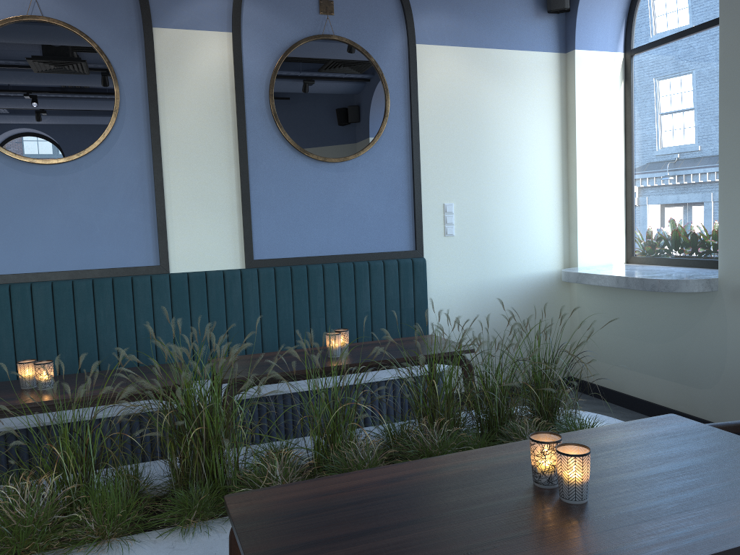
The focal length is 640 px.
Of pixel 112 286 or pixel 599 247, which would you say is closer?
pixel 112 286

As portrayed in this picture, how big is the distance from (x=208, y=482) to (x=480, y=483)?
3.44ft

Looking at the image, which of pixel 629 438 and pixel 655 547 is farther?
pixel 629 438

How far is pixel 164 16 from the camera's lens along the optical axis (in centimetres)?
399

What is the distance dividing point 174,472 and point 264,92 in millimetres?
2794

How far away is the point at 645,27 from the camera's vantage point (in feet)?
16.1

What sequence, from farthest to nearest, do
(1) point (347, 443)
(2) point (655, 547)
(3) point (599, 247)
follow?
(3) point (599, 247) > (1) point (347, 443) > (2) point (655, 547)

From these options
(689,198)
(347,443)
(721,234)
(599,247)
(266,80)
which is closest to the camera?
(347,443)

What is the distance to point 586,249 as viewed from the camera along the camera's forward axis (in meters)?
5.09

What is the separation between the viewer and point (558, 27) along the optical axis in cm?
499

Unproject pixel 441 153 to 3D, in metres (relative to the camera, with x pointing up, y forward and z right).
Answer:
(0.91, 4.72, 0.53)

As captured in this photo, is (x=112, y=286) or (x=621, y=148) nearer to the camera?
(x=112, y=286)

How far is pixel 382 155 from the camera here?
4.55 metres

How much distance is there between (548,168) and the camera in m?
5.05

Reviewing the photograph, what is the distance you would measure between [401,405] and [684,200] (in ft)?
8.41

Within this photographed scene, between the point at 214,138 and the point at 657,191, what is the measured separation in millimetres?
3302

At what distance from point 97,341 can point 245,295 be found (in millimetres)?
933

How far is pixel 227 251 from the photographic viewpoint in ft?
13.8

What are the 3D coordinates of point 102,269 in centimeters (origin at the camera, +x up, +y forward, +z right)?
(5, 394, -164)

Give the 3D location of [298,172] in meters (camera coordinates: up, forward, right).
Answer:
(0.71, 4.35, -0.48)

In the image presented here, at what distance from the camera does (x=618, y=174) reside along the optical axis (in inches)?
203

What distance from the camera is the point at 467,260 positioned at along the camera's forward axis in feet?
15.9

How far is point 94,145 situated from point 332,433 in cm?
258
